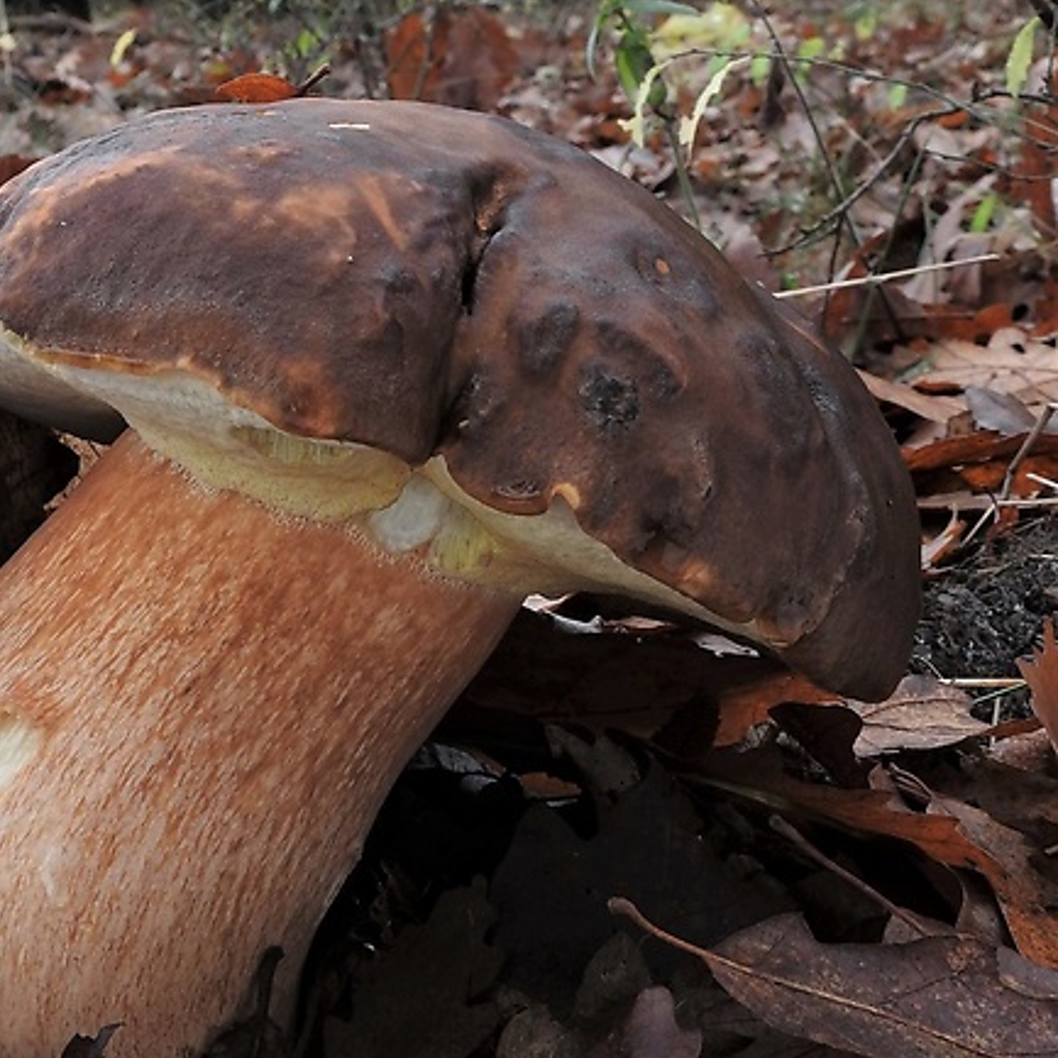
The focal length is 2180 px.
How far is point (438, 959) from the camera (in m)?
0.290
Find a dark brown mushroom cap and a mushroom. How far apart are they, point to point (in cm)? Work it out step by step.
Dark brown mushroom cap: at (470, 343), depth ≈ 24.8 cm
Mushroom: at (306, 550), depth ≈ 27.5 cm
Difference across the image ≈ 3.3 cm
Depth difference = 27.5 - 24.8 = 2.7 cm
Distance = √(difference across the image² + depth difference²) = √(3.3² + 2.7²) = 4.3 cm
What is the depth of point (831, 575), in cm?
25.7
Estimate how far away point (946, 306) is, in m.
0.507
